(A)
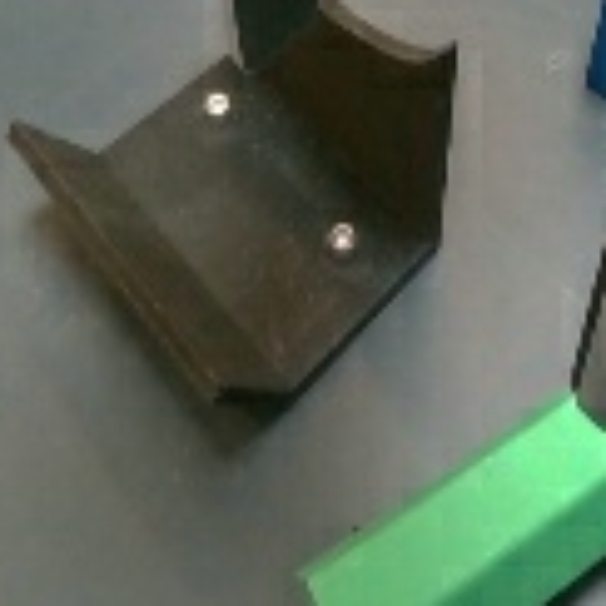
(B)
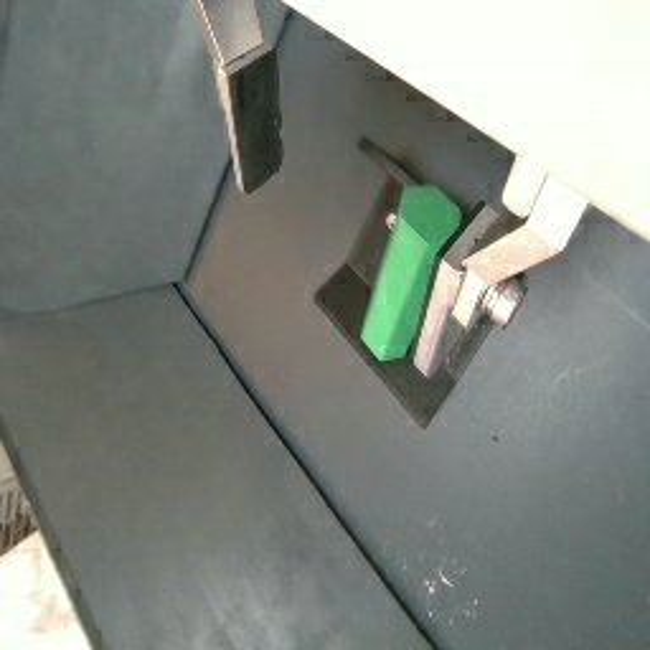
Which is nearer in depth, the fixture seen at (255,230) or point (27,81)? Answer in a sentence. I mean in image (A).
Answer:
Of the fixture seen at (255,230) and point (27,81), the shallower in depth is the fixture seen at (255,230).
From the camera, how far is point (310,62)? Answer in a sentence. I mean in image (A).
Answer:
In camera coordinates, point (310,62) has a depth of 302 mm.
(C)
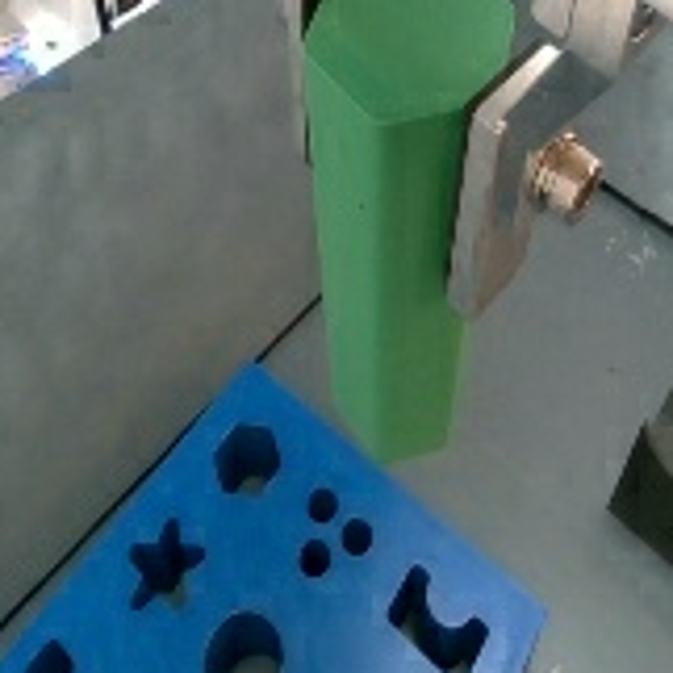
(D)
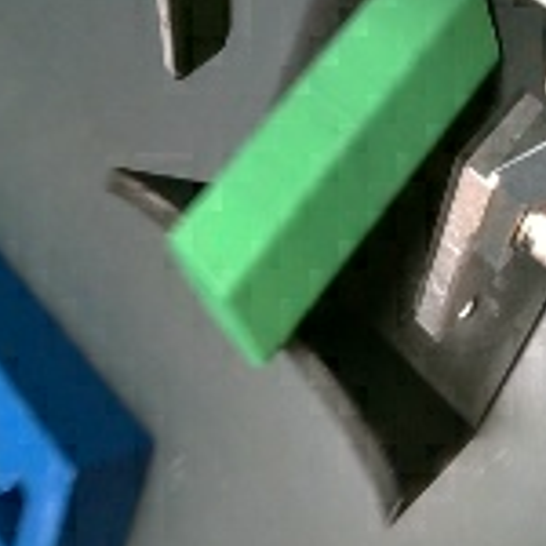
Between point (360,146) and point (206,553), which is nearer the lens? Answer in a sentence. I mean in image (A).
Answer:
Out of point (206,553) and point (360,146), closest to the camera is point (206,553).
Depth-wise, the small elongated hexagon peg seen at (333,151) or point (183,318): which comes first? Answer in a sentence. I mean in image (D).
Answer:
Out of the small elongated hexagon peg seen at (333,151) and point (183,318), closest to the camera is the small elongated hexagon peg seen at (333,151).
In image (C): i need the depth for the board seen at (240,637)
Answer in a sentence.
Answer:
The estimated depth of the board seen at (240,637) from the camera is 386 mm.
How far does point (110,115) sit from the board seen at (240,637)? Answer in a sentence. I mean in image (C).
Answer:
The distance of the board seen at (240,637) from point (110,115) is about 277 mm.
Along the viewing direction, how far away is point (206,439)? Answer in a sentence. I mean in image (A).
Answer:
Point (206,439) lies at roughly 268 mm from the camera.
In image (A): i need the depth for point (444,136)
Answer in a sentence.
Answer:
Point (444,136) appears at a camera distance of 262 mm.
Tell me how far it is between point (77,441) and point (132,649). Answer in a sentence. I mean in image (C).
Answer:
distance from point (77,441) to point (132,649) is roughly 129 mm
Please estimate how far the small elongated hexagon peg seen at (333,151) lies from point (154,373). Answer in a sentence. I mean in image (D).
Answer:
The real-world distance between the small elongated hexagon peg seen at (333,151) and point (154,373) is approximately 164 mm.
